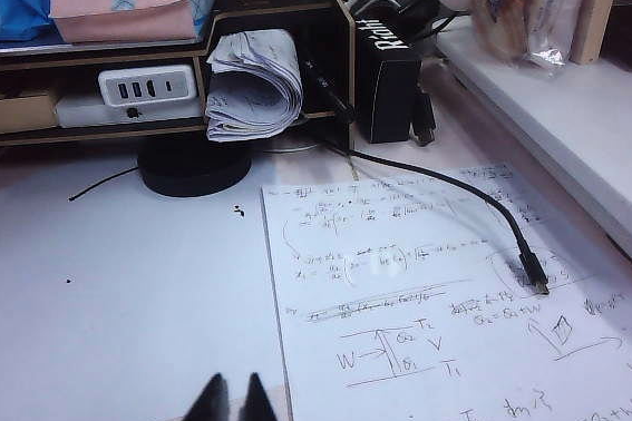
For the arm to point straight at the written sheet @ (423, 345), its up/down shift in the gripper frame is 14 cm down.
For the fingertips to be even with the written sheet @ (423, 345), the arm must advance 13 cm.
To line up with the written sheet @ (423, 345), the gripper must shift right.
